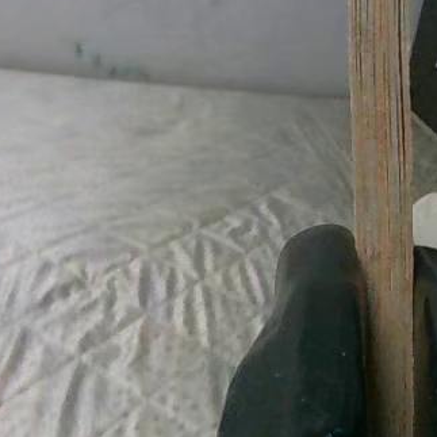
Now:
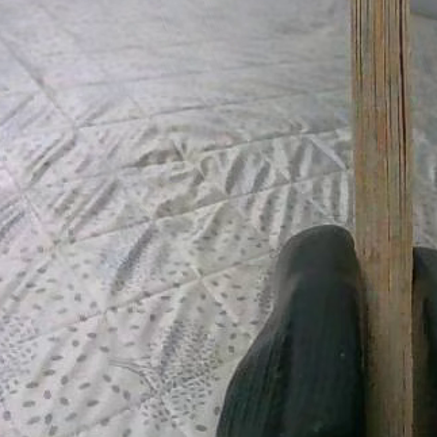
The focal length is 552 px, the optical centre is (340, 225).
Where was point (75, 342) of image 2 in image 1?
out of view
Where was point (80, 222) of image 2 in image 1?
[1, 382]
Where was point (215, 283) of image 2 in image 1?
[163, 400]
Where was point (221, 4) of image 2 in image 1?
[70, 122]
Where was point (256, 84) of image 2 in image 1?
[134, 193]
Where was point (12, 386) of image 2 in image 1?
out of view
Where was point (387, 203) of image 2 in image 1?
moved
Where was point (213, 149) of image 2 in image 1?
[114, 268]
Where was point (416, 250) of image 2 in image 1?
on the gripper
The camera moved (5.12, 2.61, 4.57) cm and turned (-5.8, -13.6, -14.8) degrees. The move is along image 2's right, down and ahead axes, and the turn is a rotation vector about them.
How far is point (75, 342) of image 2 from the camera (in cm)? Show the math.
In image 1: out of view, so can't triangulate
Depth by eye ~ 46.8 cm
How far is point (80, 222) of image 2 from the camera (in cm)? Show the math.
In image 1: (1, 382)
Lens distortion: small
Corrected for the turn = (1, 382) rotated by (5.8, 13.6, 14.8) degrees = (146, 246)
Shift in x = 146 - 80 = 66 px
Pixels from centre = 146 - 340 = -194 px
Depth = (focal length * move right - pixels from centre * move ahead) / shift = (552 * 5.12 - (-194) * 4.57) / 66 = (2826.24 - (-886.58)) / 66 = 3712.82 / 66 = 56.3 cm
